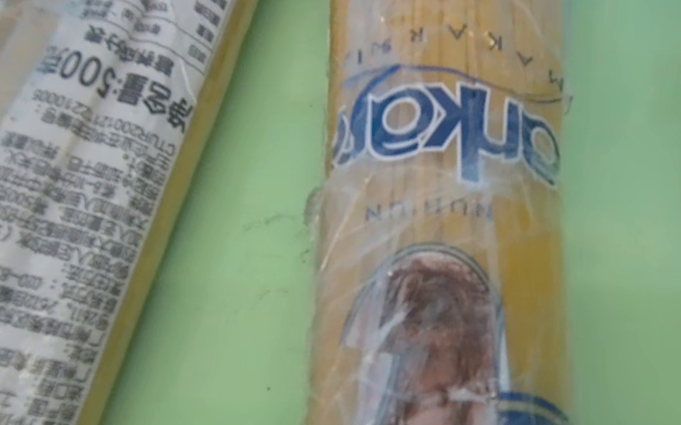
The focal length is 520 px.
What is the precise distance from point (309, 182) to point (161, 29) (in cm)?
5.1

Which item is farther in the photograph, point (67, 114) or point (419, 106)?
point (67, 114)

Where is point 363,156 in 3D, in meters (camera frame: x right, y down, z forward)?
(0.005, -0.010, 0.100)

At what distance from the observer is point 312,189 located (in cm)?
15.2

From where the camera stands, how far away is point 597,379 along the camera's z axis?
0.383ft

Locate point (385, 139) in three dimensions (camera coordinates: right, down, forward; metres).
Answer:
(0.009, -0.013, 0.099)

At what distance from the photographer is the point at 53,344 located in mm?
122

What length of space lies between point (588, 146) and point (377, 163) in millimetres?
79

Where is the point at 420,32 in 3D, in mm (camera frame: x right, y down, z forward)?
(17, -33, 107)

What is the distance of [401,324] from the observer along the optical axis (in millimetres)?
82

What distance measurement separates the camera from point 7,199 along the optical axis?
0.128 m

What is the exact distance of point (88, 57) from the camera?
0.464 feet

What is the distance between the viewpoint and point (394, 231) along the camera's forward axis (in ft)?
0.294

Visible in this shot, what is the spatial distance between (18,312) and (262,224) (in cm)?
5.8

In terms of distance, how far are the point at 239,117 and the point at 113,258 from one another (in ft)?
0.187

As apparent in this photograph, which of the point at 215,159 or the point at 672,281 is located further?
the point at 215,159

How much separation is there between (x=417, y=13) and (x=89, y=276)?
91 millimetres

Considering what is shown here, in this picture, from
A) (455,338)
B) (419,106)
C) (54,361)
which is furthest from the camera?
(54,361)

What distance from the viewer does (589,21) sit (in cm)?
16.1

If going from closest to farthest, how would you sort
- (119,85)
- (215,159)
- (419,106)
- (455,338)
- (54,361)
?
(455,338) < (419,106) < (54,361) < (119,85) < (215,159)

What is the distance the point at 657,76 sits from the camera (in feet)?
0.488

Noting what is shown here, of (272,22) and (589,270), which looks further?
(272,22)

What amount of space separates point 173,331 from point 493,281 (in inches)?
3.66
